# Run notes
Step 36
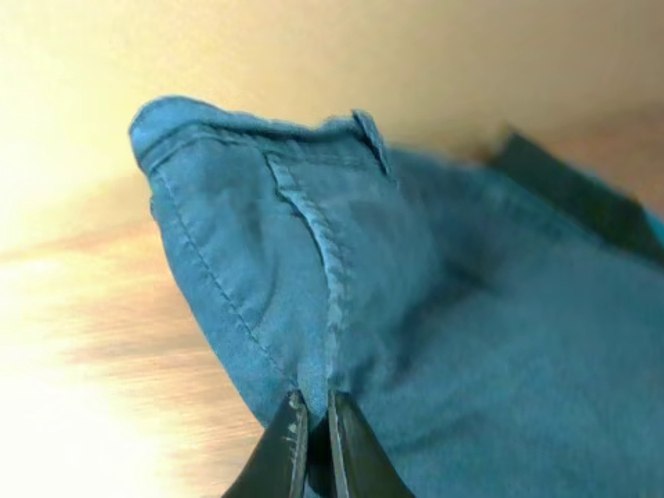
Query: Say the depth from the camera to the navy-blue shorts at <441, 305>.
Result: 28.4 cm.
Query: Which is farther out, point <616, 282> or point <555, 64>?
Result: Point <555, 64>.
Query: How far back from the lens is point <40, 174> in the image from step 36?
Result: 30.9 cm.
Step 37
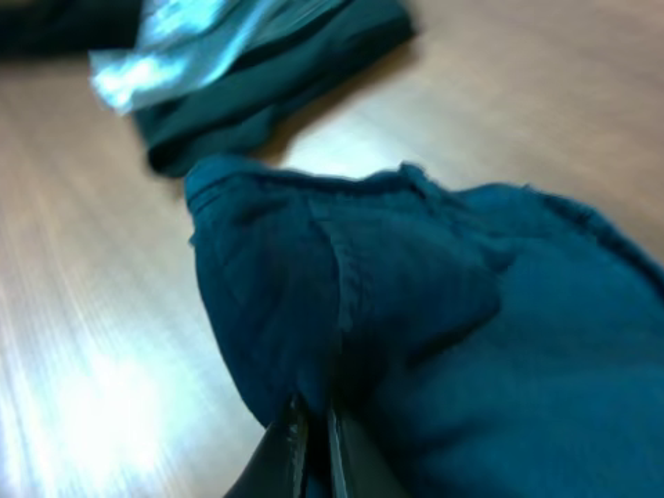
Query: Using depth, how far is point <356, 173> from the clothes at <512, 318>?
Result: 16.1 cm.
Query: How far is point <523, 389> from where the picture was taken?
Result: 23.2 cm.
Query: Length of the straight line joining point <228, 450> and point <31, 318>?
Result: 22.3 cm.
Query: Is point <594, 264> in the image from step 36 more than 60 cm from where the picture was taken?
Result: Nope.
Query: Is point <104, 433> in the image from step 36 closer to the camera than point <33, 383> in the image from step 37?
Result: Yep.
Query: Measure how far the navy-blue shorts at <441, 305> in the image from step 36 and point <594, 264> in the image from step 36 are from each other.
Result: 10.3 cm.
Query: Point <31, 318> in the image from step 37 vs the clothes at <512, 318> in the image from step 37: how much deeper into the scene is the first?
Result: 12.8 cm.
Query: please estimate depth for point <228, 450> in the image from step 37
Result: 29.0 cm.
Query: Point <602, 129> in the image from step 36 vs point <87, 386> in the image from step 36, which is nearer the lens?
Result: Point <87, 386> in the image from step 36.
